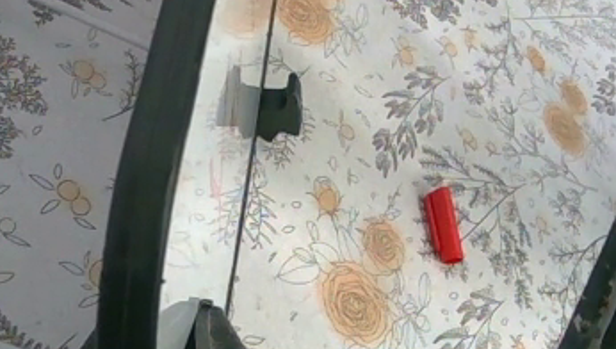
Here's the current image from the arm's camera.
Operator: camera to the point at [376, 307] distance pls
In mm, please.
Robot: 370 millimetres
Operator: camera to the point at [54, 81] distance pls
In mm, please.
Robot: 313 millimetres
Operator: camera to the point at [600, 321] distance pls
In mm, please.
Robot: 487 millimetres
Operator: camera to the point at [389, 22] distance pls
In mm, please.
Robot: 487 millimetres
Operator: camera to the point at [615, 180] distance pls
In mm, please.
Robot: 568 millimetres
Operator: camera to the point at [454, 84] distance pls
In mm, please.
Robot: 499 millimetres
